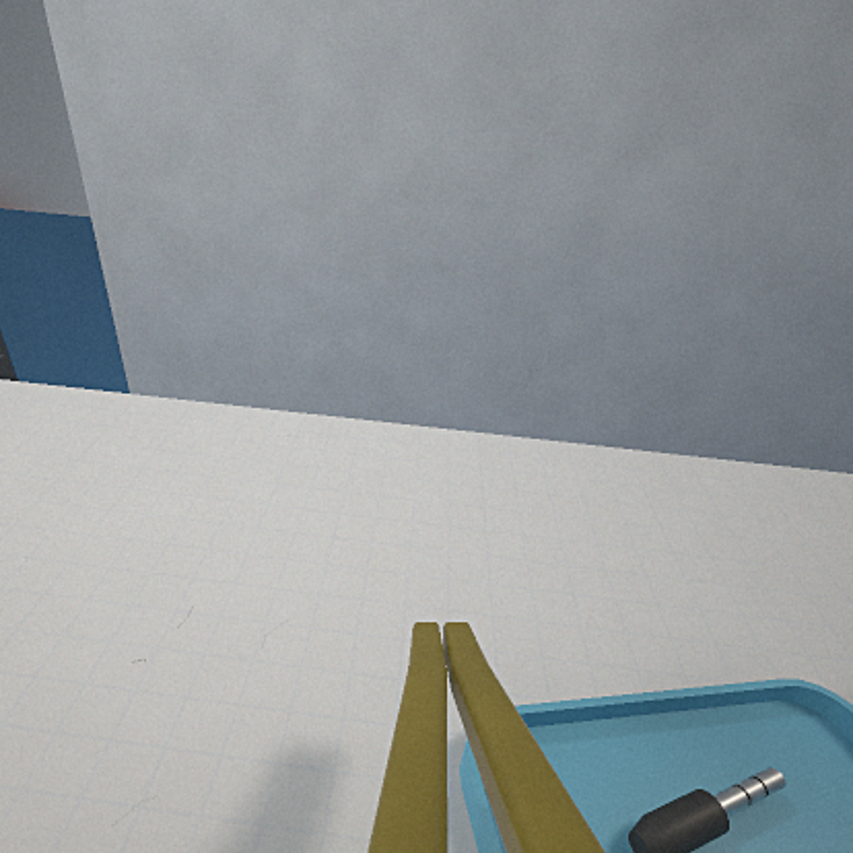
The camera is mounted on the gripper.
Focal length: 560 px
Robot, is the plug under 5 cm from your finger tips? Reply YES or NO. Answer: NO
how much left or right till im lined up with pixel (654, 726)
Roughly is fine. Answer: Close to 8 cm to the right.
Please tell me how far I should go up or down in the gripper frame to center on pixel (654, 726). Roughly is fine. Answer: Just 5 cm down.
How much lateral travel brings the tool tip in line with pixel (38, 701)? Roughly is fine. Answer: 14 cm to the left.
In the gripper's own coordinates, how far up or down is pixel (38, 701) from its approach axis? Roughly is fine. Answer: Looks like 4 cm down.
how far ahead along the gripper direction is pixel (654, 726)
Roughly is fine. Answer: Close to 3 cm.
